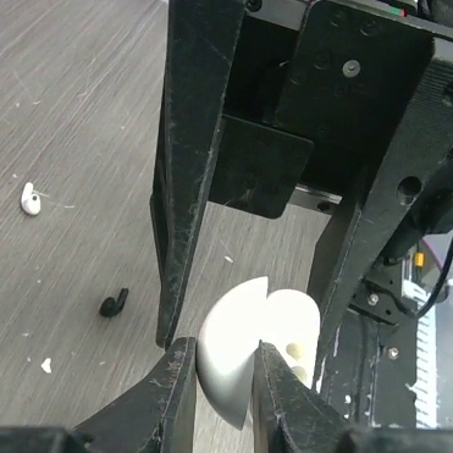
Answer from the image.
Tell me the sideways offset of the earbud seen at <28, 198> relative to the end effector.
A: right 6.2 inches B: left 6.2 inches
B
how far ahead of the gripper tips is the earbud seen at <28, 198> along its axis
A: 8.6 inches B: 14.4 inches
A
